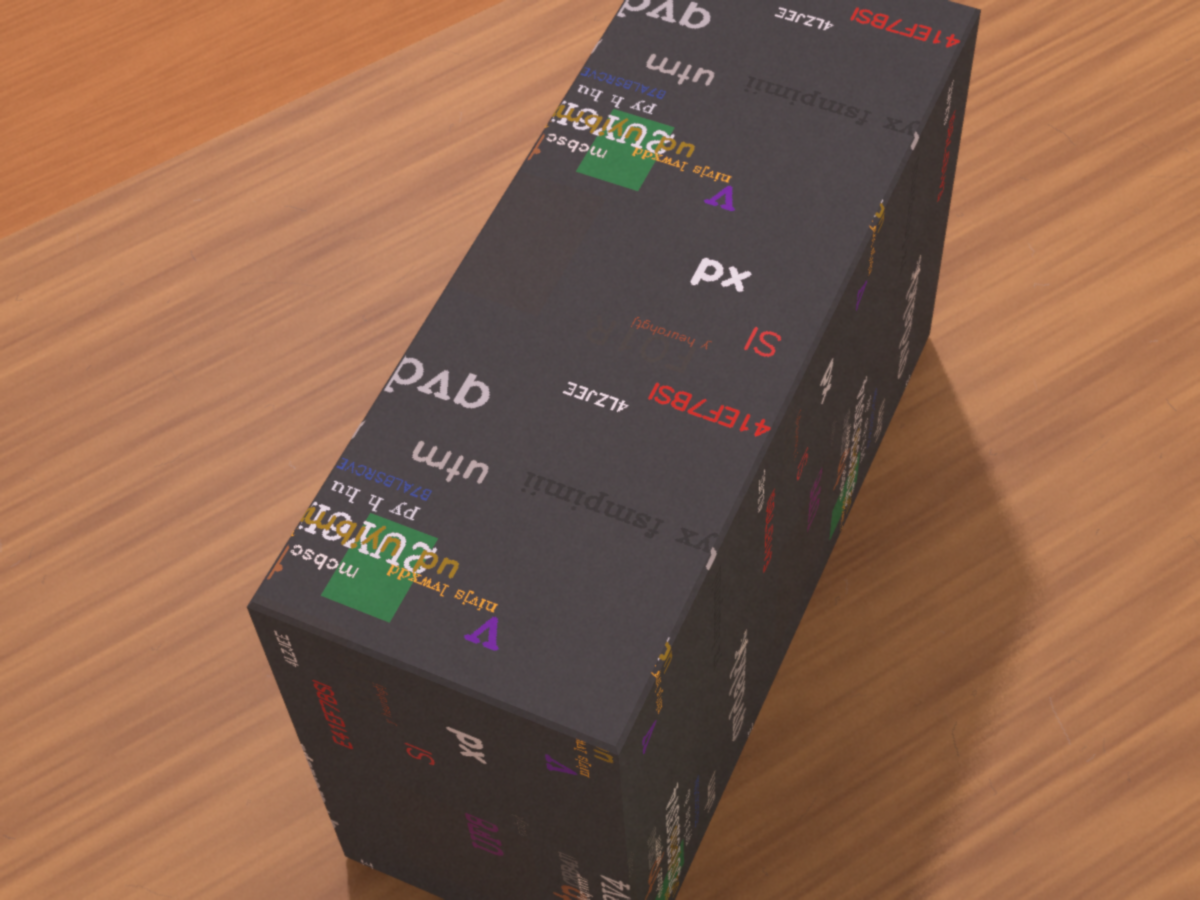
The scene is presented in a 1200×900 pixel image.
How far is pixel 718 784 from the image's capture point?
36.8cm

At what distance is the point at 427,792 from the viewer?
1.063ft

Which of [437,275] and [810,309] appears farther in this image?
[437,275]

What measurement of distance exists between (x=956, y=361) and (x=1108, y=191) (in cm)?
6.2

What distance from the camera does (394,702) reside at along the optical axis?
29.8 centimetres

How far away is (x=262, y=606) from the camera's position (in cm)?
29.2

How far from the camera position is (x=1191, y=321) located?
0.435 meters

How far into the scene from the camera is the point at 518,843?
0.325 m

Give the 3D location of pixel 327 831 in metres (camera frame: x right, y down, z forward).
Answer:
(-0.052, 0.073, 0.377)

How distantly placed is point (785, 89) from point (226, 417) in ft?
0.504

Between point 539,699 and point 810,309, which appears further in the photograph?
point 810,309

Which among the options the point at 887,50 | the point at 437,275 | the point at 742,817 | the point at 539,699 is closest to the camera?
the point at 539,699

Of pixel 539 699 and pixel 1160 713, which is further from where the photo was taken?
pixel 1160 713

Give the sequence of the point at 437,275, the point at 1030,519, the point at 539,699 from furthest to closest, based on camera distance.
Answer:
the point at 437,275 → the point at 1030,519 → the point at 539,699

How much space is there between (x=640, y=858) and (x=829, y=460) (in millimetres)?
86

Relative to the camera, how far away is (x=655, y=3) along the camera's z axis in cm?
35.8

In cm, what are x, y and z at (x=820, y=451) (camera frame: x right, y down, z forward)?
(3.9, 0.0, 35.1)

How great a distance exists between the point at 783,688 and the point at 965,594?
43 millimetres

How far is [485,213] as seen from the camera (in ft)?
1.511

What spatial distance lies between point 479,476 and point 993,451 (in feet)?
0.504

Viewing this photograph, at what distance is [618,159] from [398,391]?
59mm

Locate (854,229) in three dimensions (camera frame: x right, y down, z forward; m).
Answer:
(0.042, -0.036, 0.326)

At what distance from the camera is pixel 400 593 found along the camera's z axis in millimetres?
292
